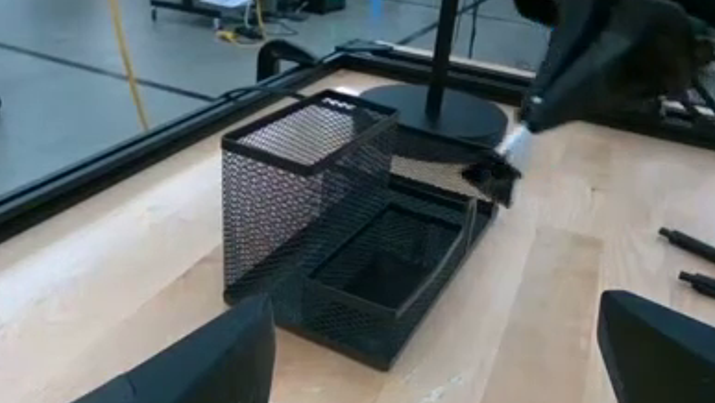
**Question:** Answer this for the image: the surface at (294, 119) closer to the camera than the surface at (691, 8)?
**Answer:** Nope.

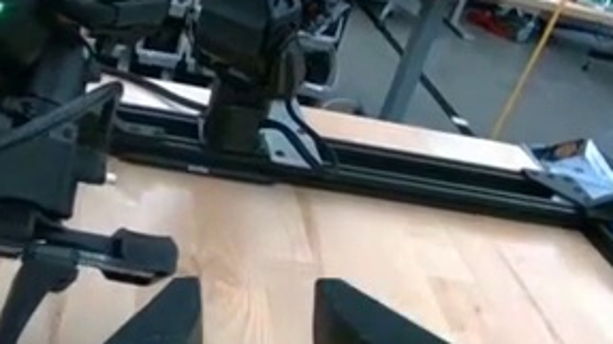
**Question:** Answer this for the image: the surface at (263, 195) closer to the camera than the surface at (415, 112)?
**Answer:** Yep.

